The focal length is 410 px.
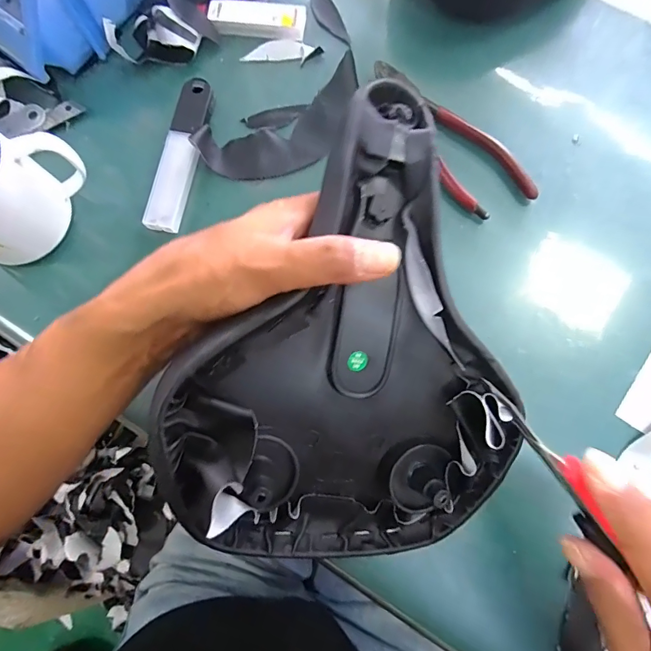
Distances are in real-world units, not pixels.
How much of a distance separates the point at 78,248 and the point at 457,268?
11.84 inches

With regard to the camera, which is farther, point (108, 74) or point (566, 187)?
point (108, 74)

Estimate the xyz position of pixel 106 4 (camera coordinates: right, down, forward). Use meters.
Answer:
(-0.178, -0.261, 0.342)

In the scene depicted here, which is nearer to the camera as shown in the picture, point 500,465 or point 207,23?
point 500,465

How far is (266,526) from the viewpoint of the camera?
0.22m

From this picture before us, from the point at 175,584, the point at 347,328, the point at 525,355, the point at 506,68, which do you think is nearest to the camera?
the point at 347,328

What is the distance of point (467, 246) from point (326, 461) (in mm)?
196

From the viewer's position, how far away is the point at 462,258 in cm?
31.5

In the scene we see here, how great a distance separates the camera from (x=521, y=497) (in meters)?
0.27

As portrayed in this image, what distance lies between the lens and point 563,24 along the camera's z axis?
0.35 metres

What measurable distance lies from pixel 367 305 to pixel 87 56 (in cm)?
34.6

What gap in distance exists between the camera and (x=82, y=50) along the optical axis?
1.146 feet

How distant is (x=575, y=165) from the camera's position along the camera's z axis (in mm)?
315

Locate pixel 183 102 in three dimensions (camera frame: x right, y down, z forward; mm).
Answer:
(-113, -178, 334)

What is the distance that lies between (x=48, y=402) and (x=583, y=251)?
35.2 cm

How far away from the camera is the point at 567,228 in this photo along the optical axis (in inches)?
12.10

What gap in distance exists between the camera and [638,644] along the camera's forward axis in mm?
163

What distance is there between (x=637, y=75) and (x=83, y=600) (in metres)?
1.16

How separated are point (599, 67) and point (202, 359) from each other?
1.296ft

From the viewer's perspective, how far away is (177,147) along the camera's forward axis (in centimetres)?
32.6

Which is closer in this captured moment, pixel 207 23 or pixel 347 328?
pixel 347 328

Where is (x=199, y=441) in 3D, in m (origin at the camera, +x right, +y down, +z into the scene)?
(-0.057, 0.053, 0.188)

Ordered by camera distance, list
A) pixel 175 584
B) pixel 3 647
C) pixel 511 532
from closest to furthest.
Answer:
1. pixel 511 532
2. pixel 175 584
3. pixel 3 647
